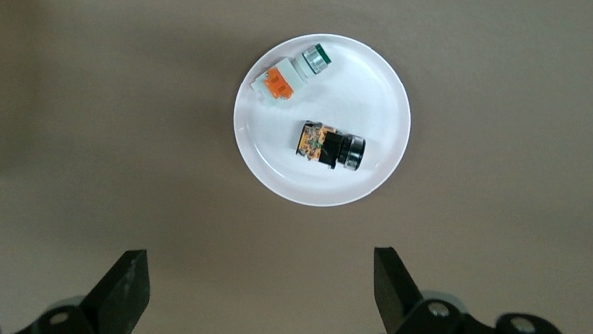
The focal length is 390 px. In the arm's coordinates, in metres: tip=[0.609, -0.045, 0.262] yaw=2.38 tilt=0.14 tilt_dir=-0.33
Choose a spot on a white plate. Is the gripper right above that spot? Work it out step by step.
White plate: pixel (358, 97)
Spot straight below the gripper: (303, 131)
Offset right in the image ≈ 0.056 m
Offset up in the image ≈ 0.033 m
Image right, in the arm's axes = (cos(yaw), sin(yaw)) = (cos(2.38), sin(2.38)) = (-0.724, 0.690)
Image up, in the arm's axes = (-sin(yaw), cos(yaw)) = (-0.690, -0.724)
Move = offset right × image right + offset up × image up = 0.056 × (-0.724, 0.690) + 0.033 × (-0.690, -0.724) = (-0.063, 0.015) m
Goal = tip + move = (0.609, -0.045) + (-0.063, 0.015) = (0.546, -0.030) m
Length of the move = √((-0.063)² + 0.015²) = 0.065 m
Lined up (within 0.02 m)? 0.065 ≥ 0.02, so no
